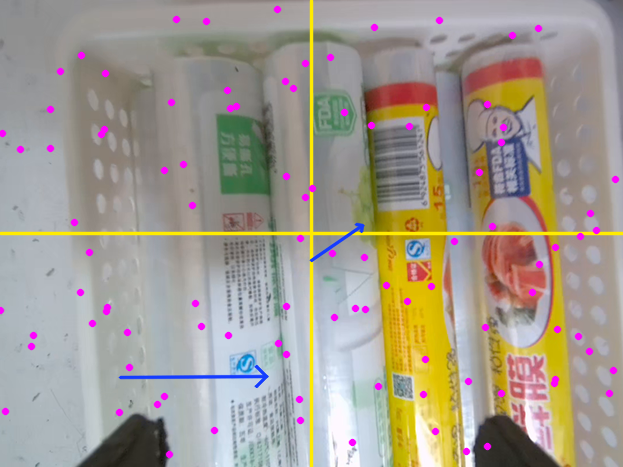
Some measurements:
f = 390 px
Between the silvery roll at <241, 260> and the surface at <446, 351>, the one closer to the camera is the silvery roll at <241, 260>.
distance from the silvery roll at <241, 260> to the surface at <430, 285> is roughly 9 cm
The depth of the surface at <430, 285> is 19 cm.
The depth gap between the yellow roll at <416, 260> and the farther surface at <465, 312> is 4 cm.
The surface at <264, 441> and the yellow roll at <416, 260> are 10 cm apart.
